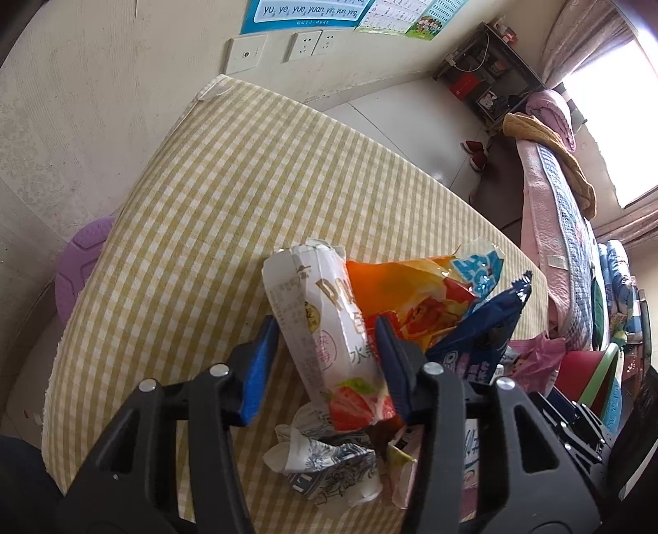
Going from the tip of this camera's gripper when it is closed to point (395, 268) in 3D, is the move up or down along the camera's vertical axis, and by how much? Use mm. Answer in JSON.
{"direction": "up", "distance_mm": 29}

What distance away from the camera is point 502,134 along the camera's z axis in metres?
1.341

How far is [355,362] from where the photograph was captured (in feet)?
0.304

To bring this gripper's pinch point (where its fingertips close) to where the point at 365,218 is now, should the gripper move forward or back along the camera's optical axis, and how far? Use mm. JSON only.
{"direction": "forward", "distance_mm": 58}

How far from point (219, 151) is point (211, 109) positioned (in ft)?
0.162

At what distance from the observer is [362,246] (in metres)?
0.179

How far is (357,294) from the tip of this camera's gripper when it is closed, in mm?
25

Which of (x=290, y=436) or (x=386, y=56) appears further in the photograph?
(x=386, y=56)

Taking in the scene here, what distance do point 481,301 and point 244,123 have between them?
208mm

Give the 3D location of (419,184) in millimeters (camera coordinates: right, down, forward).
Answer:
(90, -71, 229)

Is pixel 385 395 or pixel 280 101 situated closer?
pixel 385 395

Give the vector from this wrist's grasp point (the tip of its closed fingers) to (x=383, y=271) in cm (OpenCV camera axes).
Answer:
(3.1, -2.7, 0.7)

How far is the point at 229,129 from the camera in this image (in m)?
0.164

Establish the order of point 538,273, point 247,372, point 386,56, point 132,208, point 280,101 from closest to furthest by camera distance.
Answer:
point 247,372 < point 132,208 < point 280,101 < point 538,273 < point 386,56

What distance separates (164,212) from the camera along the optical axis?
130mm

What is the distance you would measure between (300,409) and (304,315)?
4.5 centimetres

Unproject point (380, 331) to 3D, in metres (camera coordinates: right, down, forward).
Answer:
(0.022, 0.031, 0.101)

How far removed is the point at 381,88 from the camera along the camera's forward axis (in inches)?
41.99

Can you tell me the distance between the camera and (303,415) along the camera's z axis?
0.096m

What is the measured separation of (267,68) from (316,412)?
0.619 meters

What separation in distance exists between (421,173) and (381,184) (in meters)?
0.061

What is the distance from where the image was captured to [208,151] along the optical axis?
0.153 meters

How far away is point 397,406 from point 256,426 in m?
0.090

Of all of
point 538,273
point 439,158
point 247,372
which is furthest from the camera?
point 439,158

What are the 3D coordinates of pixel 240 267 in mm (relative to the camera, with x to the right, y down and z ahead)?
(-50, 6, 141)

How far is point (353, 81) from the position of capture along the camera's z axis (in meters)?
0.829
